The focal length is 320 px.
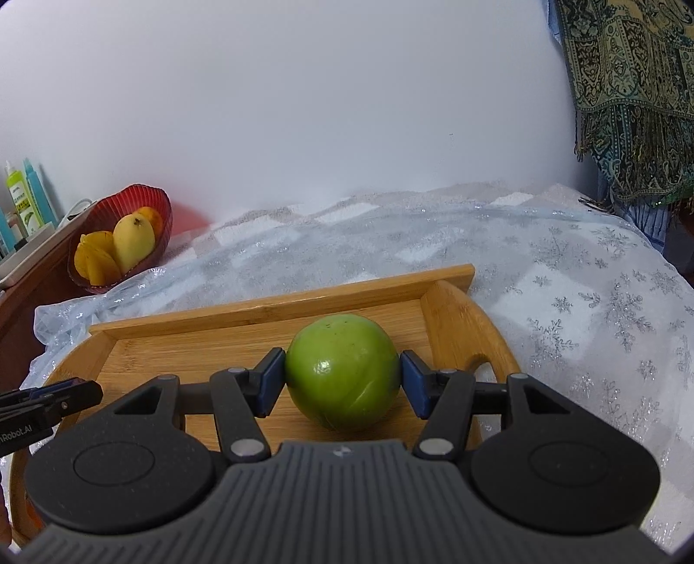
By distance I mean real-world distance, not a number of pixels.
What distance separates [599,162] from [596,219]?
0.336 ft

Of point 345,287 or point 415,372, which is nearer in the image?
point 415,372

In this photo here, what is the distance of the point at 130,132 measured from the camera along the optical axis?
47.8 centimetres

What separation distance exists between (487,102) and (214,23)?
460mm

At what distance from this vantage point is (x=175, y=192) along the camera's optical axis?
554 millimetres

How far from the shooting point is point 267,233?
0.432 meters

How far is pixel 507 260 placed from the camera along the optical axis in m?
0.266

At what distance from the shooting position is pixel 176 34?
375mm

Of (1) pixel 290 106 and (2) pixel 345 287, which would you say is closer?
(2) pixel 345 287

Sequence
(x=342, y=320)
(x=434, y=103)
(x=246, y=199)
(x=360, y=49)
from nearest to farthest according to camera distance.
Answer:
(x=342, y=320) → (x=360, y=49) → (x=434, y=103) → (x=246, y=199)

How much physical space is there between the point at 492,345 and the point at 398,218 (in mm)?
252

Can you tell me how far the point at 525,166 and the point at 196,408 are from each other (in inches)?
23.00

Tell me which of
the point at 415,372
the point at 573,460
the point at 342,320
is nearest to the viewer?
the point at 573,460

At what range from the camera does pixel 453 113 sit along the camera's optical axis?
44.7 cm

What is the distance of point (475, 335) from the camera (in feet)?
0.533

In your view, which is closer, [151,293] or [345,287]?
[345,287]

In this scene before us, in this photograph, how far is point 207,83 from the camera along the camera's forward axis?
0.433m

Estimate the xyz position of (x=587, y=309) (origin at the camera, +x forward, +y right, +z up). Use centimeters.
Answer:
(19.3, 18.4, -2.5)

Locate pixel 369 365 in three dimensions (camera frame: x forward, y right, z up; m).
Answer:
(0.122, 0.010, -0.034)

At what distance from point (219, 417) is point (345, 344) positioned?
65 mm

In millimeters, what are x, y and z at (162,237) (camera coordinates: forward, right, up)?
(440, -279, 61)

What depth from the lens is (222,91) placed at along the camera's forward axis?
44.4 cm

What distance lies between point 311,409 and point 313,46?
491 millimetres
